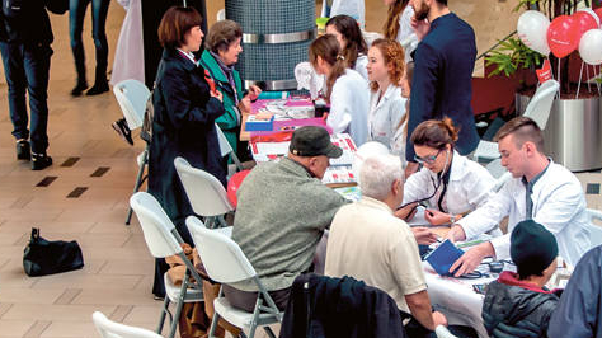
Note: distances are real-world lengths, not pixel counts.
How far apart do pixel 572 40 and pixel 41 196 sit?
13.3 feet

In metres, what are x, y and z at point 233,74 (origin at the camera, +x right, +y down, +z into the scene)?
(-0.43, -0.60, 7.04)

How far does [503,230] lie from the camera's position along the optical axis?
5.99 meters

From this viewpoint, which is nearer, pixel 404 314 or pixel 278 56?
pixel 404 314

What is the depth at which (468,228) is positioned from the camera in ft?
16.4

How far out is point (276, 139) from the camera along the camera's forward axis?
6.63m

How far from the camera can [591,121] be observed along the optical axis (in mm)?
8092

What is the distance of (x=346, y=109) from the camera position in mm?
6686

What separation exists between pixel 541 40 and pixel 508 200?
10.6ft

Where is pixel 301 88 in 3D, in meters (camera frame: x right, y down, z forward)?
(0.01, -0.57, 7.86)

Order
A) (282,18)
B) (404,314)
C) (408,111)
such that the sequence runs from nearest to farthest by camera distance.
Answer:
(404,314) < (408,111) < (282,18)

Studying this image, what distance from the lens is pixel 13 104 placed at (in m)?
8.82

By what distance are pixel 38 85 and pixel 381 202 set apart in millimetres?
4766

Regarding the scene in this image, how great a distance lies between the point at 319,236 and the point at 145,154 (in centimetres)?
267

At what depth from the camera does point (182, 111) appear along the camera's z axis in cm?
603

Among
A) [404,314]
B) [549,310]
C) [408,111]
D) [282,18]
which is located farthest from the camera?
[282,18]

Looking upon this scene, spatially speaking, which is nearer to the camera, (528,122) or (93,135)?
(528,122)

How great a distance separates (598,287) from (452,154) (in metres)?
2.23

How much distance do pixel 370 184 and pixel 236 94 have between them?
2.81m

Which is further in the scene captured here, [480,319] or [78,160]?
[78,160]

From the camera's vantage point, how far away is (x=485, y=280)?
4554mm

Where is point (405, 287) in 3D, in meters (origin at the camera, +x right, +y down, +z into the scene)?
(0.41, 0.47, 4.29)

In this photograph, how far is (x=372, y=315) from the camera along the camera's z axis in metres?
4.15
